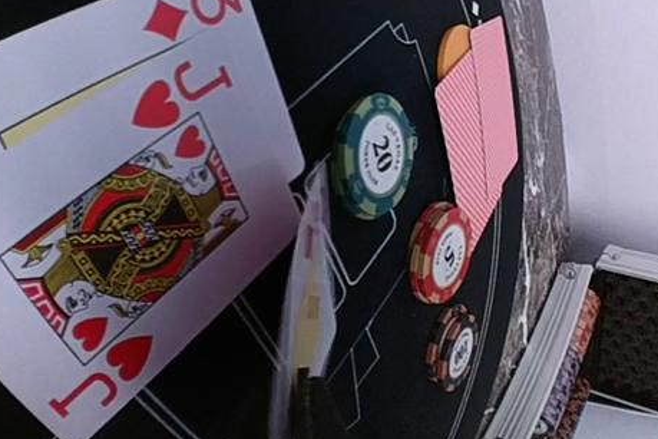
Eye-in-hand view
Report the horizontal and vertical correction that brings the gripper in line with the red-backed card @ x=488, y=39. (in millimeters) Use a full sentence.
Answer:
To aim the arm at the red-backed card @ x=488, y=39, jog it 102 millimeters right and 36 millimeters up.
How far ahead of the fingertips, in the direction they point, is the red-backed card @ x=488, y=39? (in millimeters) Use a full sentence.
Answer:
To be level with the red-backed card @ x=488, y=39, the gripper must still advance 173 millimeters.
